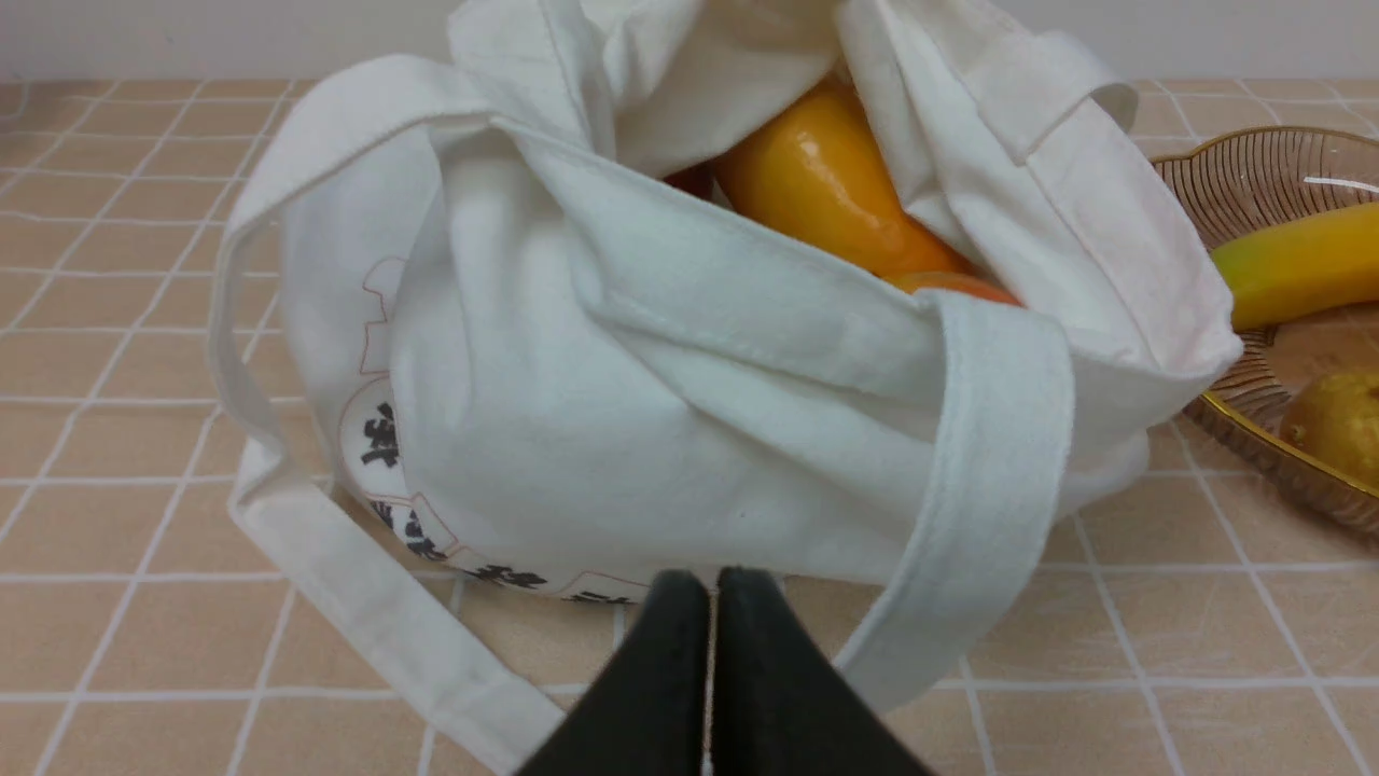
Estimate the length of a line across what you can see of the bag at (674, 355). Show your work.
Actual size: about 29.0 cm
Edge pixels: (240, 422), (1219, 273)
Size in the image = sqrt((1219 - 240)^2 + (422 - 273)^2) = 990 px
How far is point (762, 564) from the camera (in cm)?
26.3
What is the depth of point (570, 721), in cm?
8.2
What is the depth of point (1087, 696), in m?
0.30
